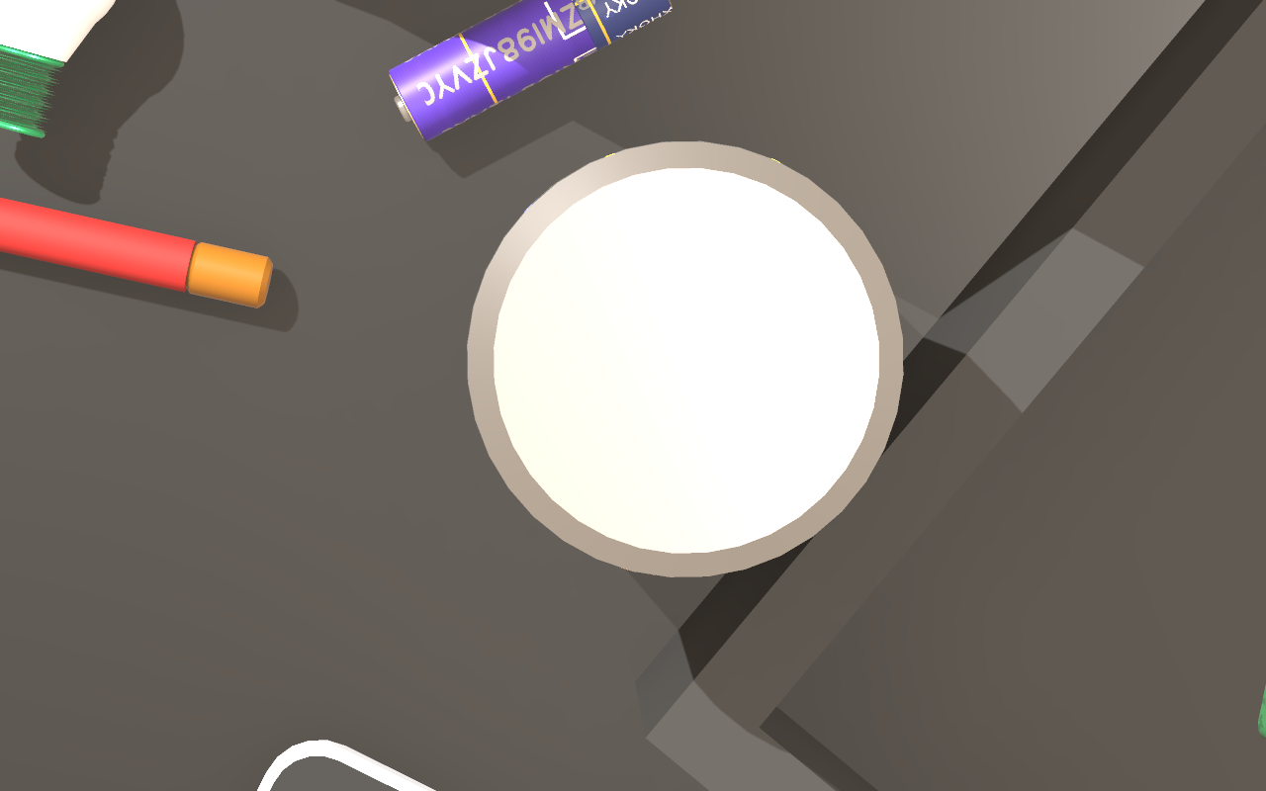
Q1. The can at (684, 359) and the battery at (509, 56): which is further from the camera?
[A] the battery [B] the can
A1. [A]

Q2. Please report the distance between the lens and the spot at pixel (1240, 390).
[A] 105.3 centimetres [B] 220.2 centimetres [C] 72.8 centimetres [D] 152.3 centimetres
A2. [C]

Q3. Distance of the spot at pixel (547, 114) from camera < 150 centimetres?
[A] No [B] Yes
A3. [B]

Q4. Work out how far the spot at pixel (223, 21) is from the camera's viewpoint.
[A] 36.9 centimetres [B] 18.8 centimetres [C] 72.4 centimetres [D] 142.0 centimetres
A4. [C]

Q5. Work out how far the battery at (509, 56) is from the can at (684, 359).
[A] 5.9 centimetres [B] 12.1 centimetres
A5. [B]

